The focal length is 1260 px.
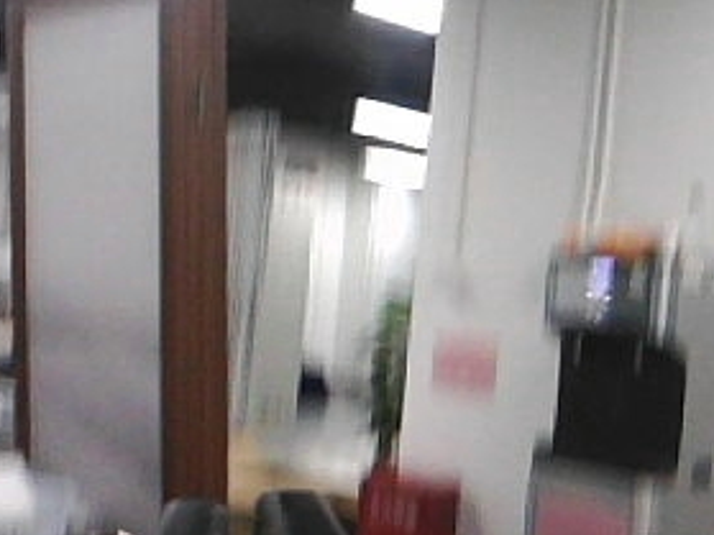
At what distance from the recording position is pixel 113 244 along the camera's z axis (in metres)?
2.133

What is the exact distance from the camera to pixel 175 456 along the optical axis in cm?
205.8

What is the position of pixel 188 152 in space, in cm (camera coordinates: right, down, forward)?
(-27.6, -18.8, 203.8)

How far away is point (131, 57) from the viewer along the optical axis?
2.089 m

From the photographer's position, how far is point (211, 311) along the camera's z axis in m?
2.028

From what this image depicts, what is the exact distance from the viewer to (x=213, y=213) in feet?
6.412

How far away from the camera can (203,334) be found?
207.6cm

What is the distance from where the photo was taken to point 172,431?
2056 millimetres

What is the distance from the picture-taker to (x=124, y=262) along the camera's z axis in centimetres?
211.2

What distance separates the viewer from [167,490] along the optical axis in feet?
6.798

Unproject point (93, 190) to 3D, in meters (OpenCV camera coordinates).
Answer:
(-0.461, -0.134, 2.170)
